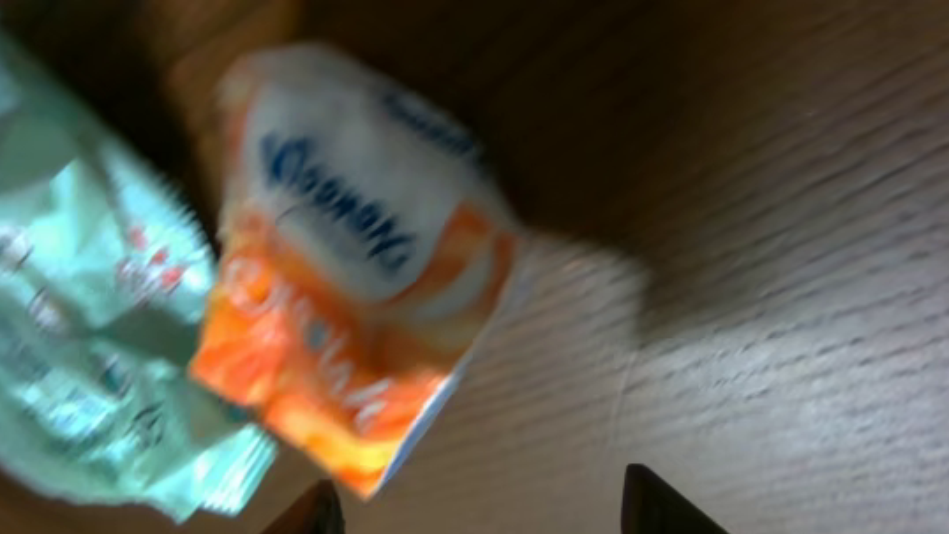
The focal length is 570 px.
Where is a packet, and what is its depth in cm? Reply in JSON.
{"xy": [373, 231], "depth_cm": 8.2}
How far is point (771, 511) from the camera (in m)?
0.12
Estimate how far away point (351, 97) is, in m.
0.09
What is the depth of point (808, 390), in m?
0.11
